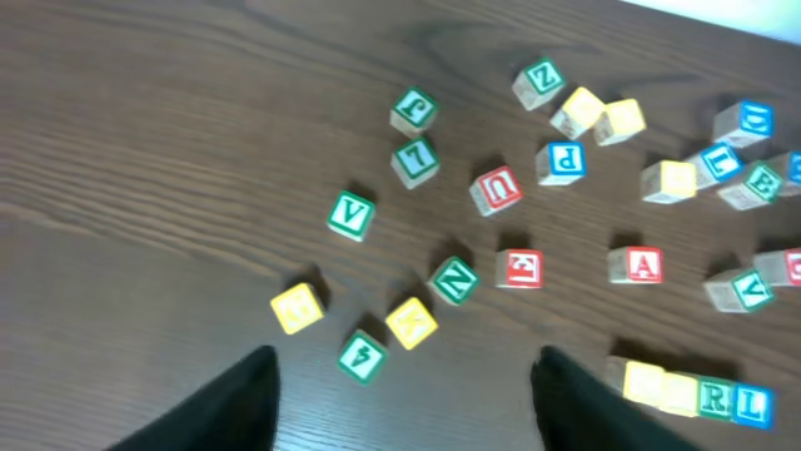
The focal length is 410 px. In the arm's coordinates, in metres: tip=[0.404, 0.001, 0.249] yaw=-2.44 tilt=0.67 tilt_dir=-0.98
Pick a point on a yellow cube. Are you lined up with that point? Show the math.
Yellow cube: at (295, 305)
Where the gripper would land, going straight down: (374, 326)
Offset right in the picture ≈ -0.062 m
Offset up in the picture ≈ 0.017 m
Picture right, in the arm's axes = (cos(yaw), sin(yaw)) = (cos(-2.44), sin(-2.44)) = (-0.764, -0.645)
Picture up, in the arm's axes = (-sin(yaw), cos(yaw)) = (0.645, -0.764)
Move = offset right × picture right + offset up × picture up = -0.062 × (-0.764, -0.645) + 0.017 × (0.645, -0.764) = (0.058, 0.027) m
Target = tip + move = (0.404, 0.001) + (0.058, 0.027) = (0.462, 0.028) m
Length of the move = √(0.058² + 0.027²) = 0.064 m
Lined up (within 0.02 m)? 0.064 ≥ 0.02, so no
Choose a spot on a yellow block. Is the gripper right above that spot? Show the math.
Yellow block: at (680, 392)
Where the gripper would land, going straight down: (374, 326)
Offset right in the picture ≈ 0.244 m
Offset up in the picture ≈ -0.049 m
Picture right, in the arm's axes = (cos(yaw), sin(yaw)) = (cos(-2.44), sin(-2.44)) = (-0.764, -0.645)
Picture up, in the arm's axes = (-sin(yaw), cos(yaw)) = (0.645, -0.764)
Move = offset right × picture right + offset up × picture up = 0.244 × (-0.764, -0.645) + (-0.049) × (0.645, -0.764) = (-0.218, -0.120) m
Target = tip + move = (0.404, 0.001) + (-0.218, -0.120) = (0.186, -0.119) m
Length of the move = √((-0.218)² + (-0.120)²) = 0.249 m
Lined up (within 0.02 m)? 0.249 ≥ 0.02, so no
